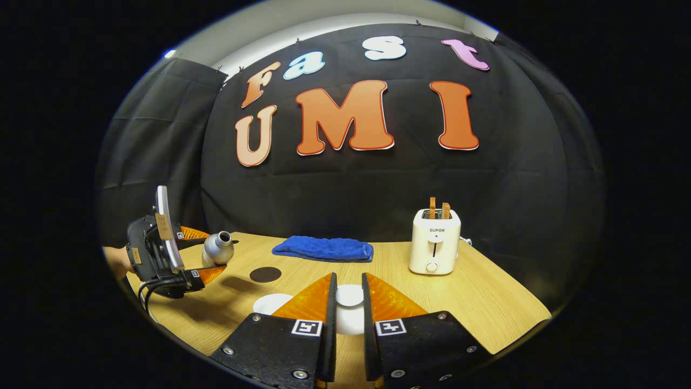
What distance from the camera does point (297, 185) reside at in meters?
0.695

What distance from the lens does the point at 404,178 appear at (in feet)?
1.837

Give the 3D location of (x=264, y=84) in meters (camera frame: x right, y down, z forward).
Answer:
(-0.495, -0.774, 0.718)

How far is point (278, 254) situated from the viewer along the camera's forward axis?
1.878ft

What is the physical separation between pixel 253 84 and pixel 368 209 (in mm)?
1125

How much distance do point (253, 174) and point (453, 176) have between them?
871 mm

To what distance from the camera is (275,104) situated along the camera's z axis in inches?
27.33

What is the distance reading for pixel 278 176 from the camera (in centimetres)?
71.8

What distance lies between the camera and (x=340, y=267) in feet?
1.578

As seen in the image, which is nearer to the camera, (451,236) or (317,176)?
(451,236)

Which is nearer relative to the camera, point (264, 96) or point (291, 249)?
point (291, 249)

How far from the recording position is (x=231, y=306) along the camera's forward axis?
0.804 ft

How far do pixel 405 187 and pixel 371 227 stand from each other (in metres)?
0.213

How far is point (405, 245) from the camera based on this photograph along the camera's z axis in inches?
23.84

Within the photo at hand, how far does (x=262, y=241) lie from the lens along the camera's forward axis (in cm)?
71.8

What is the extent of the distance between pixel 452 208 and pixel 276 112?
2.955 feet

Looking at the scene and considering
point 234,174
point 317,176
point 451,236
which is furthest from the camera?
point 234,174

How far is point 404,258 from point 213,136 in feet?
4.676

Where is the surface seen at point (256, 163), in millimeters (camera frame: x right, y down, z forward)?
(-455, -202, 758)

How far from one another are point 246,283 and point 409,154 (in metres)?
0.667

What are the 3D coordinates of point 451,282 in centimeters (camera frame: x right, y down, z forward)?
(25.0, 22.9, 31.4)

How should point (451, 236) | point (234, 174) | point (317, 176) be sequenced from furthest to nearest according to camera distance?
point (234, 174)
point (317, 176)
point (451, 236)

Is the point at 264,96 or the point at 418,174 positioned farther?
the point at 264,96
